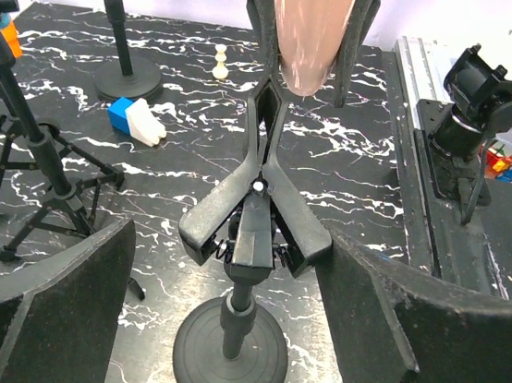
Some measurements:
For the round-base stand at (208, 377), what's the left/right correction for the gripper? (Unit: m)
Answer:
left by 0.015
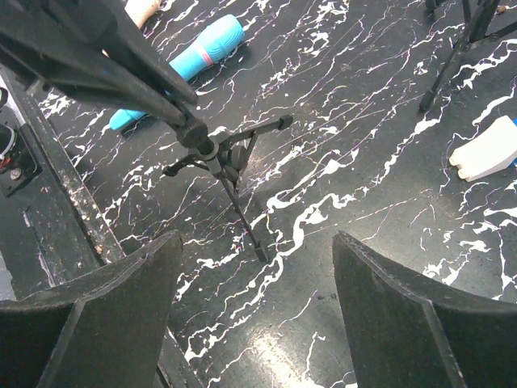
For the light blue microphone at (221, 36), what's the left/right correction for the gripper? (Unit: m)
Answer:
left by 0.051
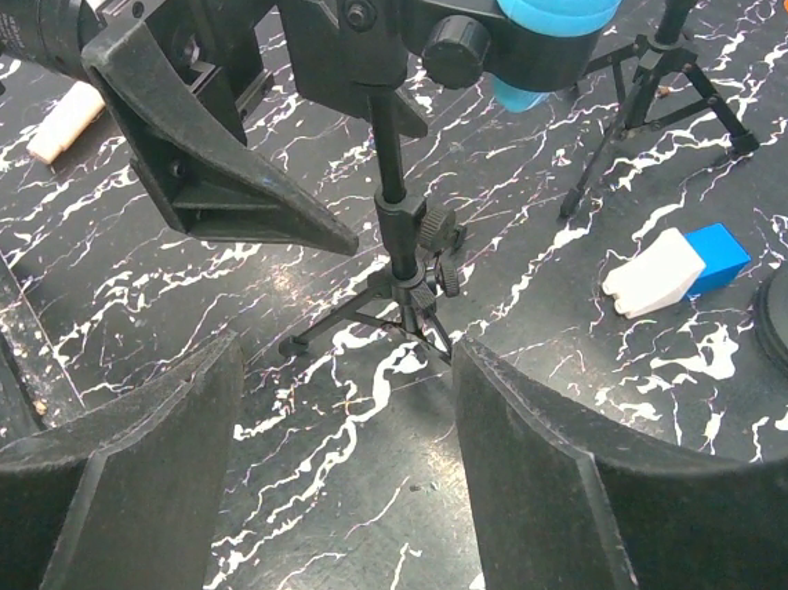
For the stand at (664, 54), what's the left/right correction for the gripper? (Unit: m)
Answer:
right by 0.209
